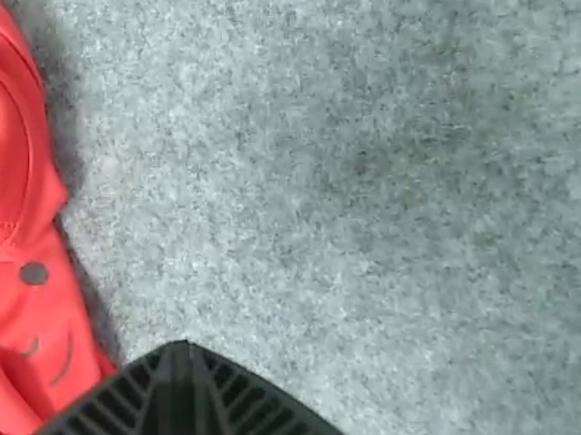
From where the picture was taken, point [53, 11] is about 229 mm away.
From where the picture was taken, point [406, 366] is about 211 mm away.
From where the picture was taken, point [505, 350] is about 208 mm away.
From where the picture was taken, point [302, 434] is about 100 mm away.
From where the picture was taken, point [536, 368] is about 206 mm away.
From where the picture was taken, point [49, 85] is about 228 mm away.
